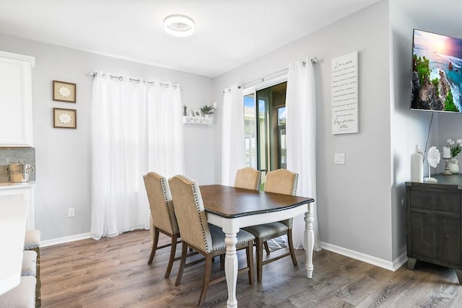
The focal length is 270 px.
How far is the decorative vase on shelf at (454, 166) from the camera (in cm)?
310.0
